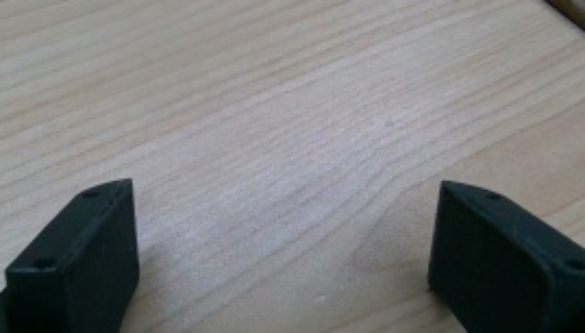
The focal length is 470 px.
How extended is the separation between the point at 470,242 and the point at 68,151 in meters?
0.096

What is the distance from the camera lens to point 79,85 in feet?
0.422

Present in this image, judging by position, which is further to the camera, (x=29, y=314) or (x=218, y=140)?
(x=218, y=140)

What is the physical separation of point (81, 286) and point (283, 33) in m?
0.105

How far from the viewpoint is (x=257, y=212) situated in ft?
0.376

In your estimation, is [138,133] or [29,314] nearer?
[29,314]

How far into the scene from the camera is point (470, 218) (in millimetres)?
84

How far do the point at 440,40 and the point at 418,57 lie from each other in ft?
0.036

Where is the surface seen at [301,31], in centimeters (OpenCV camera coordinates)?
(0.2, -4.1, 14.9)

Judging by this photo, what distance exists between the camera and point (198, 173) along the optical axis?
11.8 cm

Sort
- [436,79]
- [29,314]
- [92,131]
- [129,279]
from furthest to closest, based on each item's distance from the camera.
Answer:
[436,79] > [92,131] > [129,279] > [29,314]

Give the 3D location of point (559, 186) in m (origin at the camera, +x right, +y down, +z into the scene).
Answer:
(0.068, 0.005, 0.128)

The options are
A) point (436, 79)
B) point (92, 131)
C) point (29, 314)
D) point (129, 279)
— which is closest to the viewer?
point (29, 314)

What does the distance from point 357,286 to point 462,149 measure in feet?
0.162

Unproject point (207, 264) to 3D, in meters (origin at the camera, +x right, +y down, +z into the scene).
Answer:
(-0.020, 0.022, 0.106)

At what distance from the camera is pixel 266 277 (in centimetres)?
10.6

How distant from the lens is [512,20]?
0.160m

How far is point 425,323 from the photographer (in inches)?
4.14

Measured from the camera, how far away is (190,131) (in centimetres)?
12.5

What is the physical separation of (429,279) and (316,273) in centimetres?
2.6

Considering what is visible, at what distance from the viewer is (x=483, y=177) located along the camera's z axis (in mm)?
127

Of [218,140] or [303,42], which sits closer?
[218,140]

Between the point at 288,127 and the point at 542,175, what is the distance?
0.219 ft
